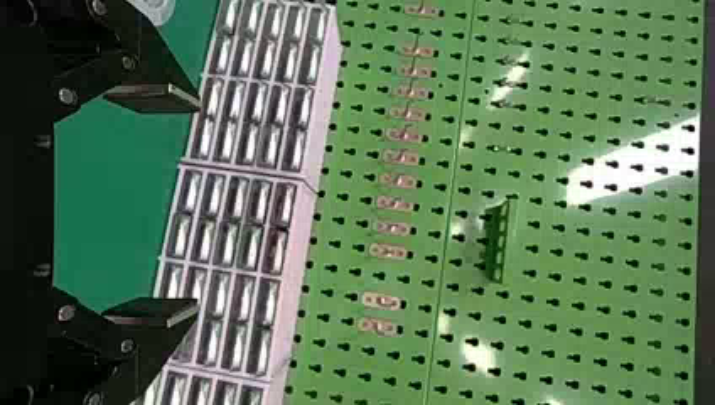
camera depth of the spot at (218, 267): 603 mm
distance camera to the spot at (366, 235): 759 mm
the spot at (353, 351) depth estimate: 726 mm
the spot at (646, 24) camera distance: 793 mm
